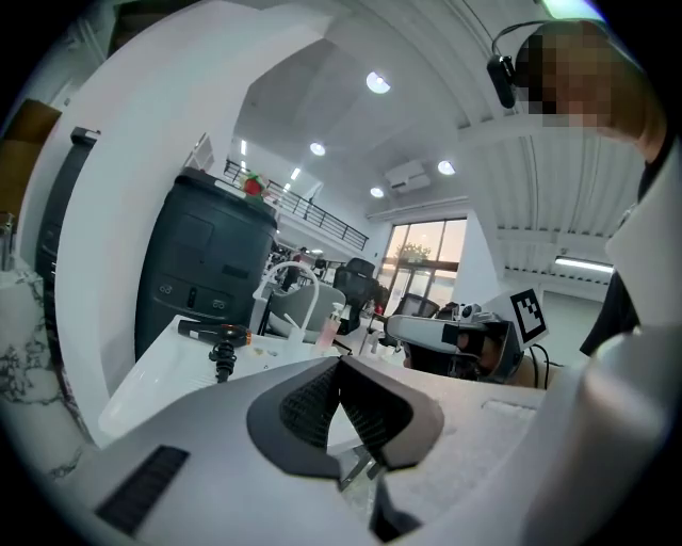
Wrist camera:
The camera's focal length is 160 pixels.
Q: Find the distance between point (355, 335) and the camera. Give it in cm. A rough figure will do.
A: roughly 207 centimetres
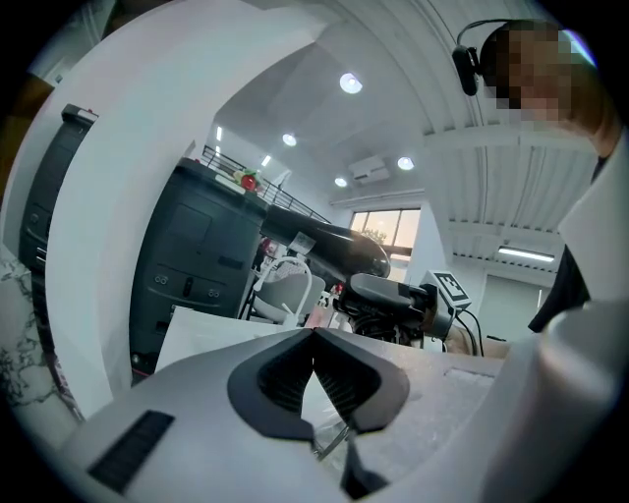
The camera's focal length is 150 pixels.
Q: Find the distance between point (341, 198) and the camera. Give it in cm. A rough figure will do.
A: roughly 696 centimetres
